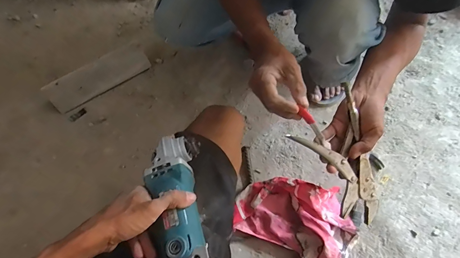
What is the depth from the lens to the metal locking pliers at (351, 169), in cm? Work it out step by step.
Edges: (303, 108), (369, 225)
Physical size across the view ~ 21.8 cm
Size in pixels = sqrt((369 - 303)**2 + (225 - 108)**2) = 134 px
Focal length ~ 280 px
Distance = focal length * physical size / size in pixels = 280 * 21.8 / 134 = 45.6 cm
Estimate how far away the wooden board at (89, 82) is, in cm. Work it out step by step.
Edges: (50, 101), (144, 53)
Physical size across the view ~ 33.1 cm
Size in pixels = sqrt((144 - 50)**2 + (101 - 53)**2) = 106 px
Distance = focal length * physical size / size in pixels = 280 * 33.1 / 106 = 87.4 cm
